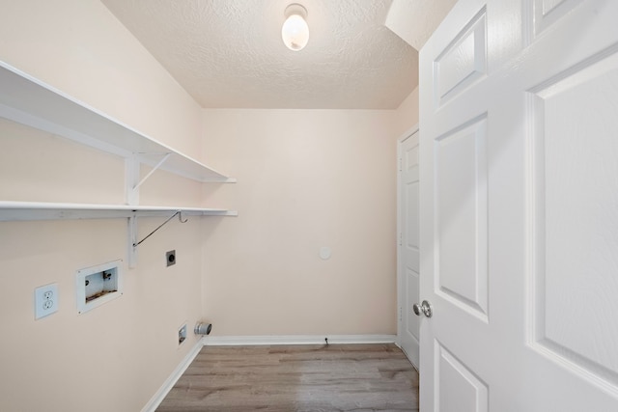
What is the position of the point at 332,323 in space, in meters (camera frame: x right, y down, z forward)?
(0.23, 1.14, 2.30)

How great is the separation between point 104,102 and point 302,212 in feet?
5.27

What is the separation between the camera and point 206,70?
68.4 inches

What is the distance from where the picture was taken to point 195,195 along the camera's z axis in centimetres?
222

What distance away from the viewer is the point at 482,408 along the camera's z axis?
0.68m

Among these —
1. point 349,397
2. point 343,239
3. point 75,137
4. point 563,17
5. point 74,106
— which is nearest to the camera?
point 563,17

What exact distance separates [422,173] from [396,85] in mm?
1258

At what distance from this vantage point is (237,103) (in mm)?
2230

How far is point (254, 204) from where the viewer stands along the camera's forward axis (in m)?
2.32

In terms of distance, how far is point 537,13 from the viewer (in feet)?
1.78

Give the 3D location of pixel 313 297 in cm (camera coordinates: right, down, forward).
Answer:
(4, 89, 231)

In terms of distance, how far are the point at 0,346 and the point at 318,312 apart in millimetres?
1960

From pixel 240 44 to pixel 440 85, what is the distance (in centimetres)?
121

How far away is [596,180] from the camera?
1.45 feet

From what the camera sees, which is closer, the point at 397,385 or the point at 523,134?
the point at 523,134

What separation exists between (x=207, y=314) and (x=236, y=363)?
21.2 inches

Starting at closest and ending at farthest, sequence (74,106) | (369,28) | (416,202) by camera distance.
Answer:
(74,106) → (369,28) → (416,202)

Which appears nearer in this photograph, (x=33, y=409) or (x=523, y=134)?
(x=523, y=134)

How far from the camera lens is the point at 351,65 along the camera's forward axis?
1.67 meters

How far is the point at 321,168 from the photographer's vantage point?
234cm

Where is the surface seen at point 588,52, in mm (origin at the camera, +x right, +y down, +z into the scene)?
(520, -285, 441)

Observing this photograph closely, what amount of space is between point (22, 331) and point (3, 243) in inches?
13.1

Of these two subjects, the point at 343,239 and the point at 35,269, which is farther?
the point at 343,239
